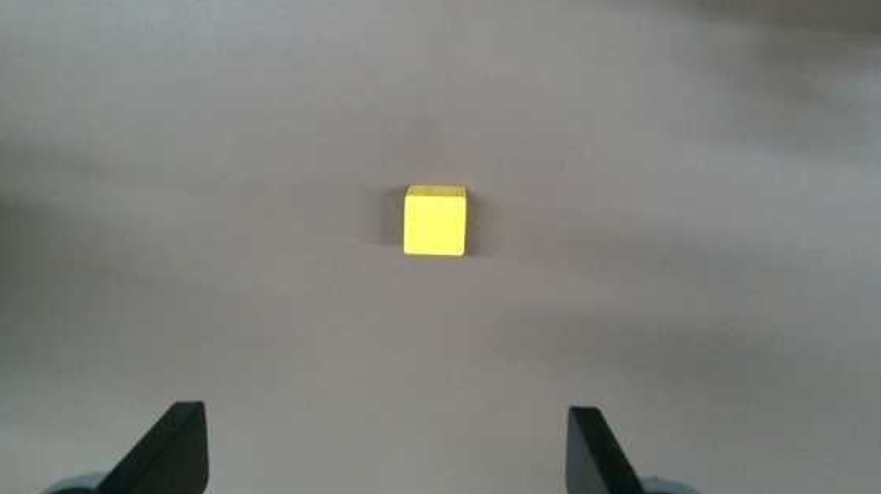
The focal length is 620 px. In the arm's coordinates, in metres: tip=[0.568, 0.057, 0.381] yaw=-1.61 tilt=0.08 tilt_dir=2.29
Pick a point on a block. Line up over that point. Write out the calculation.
Block: at (436, 220)
Where the gripper would land: (439, 203)
Offset right in the image ≈ -0.003 m
Offset up in the image ≈ -0.014 m
Image right, in the arm's axes = (cos(yaw), sin(yaw)) = (cos(-1.61), sin(-1.61)) = (-0.039, -0.999)
Image up, in the arm's axes = (-sin(yaw), cos(yaw)) = (0.999, -0.039)
Move = offset right * image right + offset up * image up = -0.003 * (-0.039, -0.999) + (-0.014) * (0.999, -0.039) = (-0.014, 0.004) m
New position = tip + move = (0.568, 0.057) + (-0.014, 0.004) = (0.554, 0.061) m
Length of the move = sqrt((-0.014)^2 + 0.004^2) = 0.015 m
Lined up already (within 0.02 m)? 0.015 < 0.02, so yes
